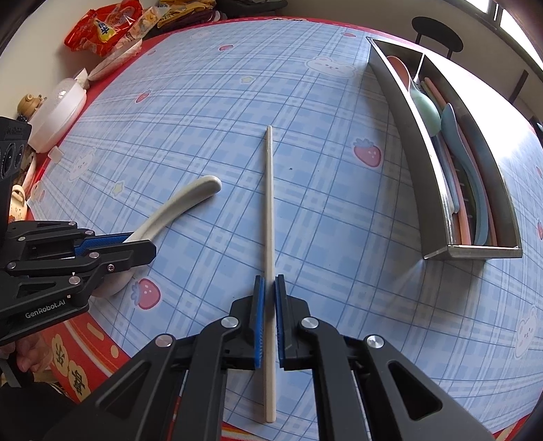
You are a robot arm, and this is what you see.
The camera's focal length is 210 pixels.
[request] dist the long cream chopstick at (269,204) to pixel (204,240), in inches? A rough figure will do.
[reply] Estimated: 2 in.
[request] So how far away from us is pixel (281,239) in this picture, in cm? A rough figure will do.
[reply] Looks like 14 cm.
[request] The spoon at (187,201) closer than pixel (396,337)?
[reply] no
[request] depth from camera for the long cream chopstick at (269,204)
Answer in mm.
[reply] The long cream chopstick at (269,204) sits about 150 mm away.
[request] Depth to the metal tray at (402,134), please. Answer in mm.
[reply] It's about 158 mm away.
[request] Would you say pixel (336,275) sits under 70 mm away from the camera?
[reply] no
